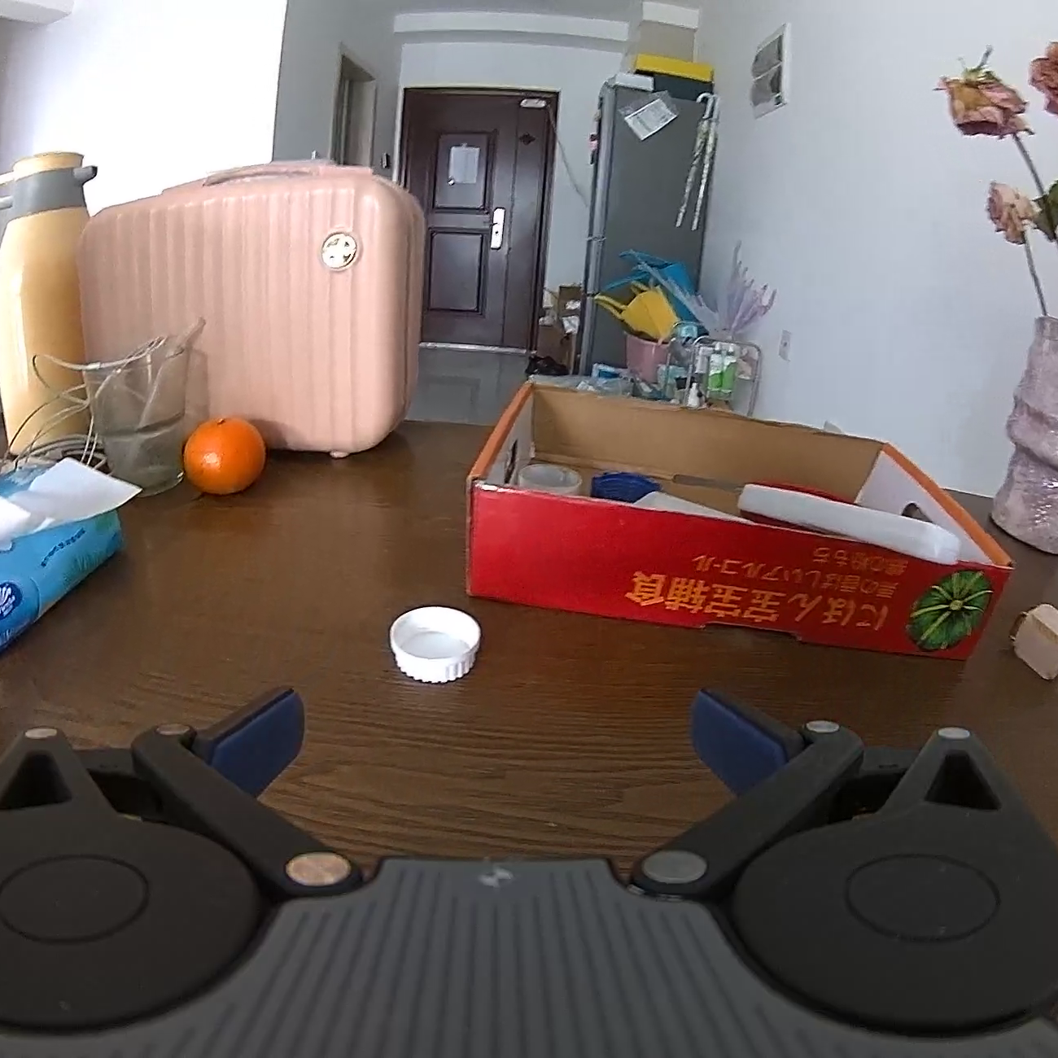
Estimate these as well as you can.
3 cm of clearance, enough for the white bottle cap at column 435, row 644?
Nope.
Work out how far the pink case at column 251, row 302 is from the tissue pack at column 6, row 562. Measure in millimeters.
Straight line: 270 mm.
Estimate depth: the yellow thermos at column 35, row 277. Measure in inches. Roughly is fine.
16 in, roughly.
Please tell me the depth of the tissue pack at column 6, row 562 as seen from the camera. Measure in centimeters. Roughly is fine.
25 cm from the camera.
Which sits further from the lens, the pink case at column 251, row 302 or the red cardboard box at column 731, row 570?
The more distant is the pink case.
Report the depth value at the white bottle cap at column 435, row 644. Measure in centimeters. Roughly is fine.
Around 28 cm.
